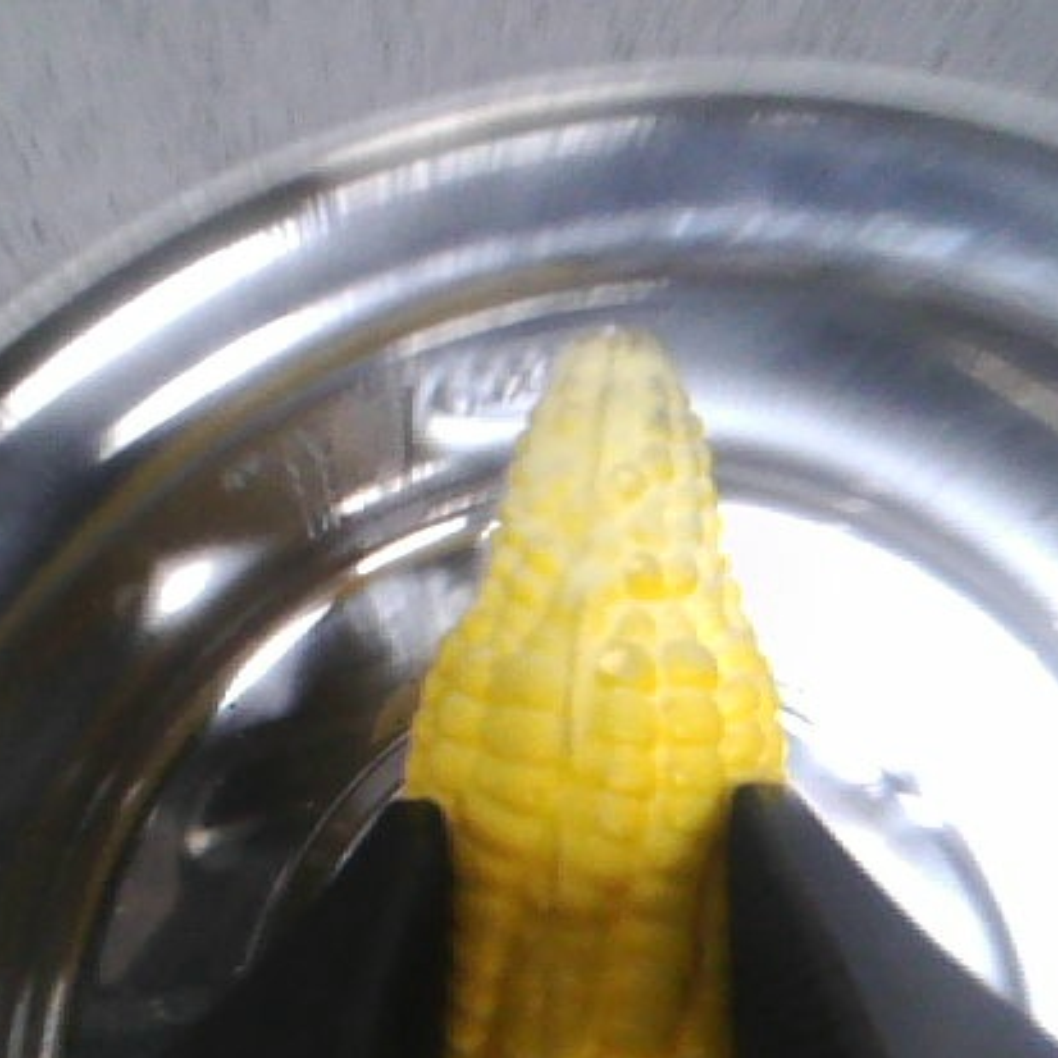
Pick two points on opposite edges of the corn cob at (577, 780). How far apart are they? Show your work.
True size ≈ 3.2 cm
Edges: (408, 780), (751, 780)
Apparent size = 751 − 408 = 343 px
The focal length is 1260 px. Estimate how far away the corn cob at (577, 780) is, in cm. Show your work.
Distance = focal length × true size ÷ apparent size = 1260 × 3.2 ÷ 343 = 11.8 cm
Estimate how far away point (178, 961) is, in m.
0.179
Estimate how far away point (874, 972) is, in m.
0.085
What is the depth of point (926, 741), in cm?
18.9
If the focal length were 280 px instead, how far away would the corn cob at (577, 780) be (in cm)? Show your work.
Distance = focal length × true size ÷ apparent size = 280 × 3.2 ÷ 343 = 2.6 cm
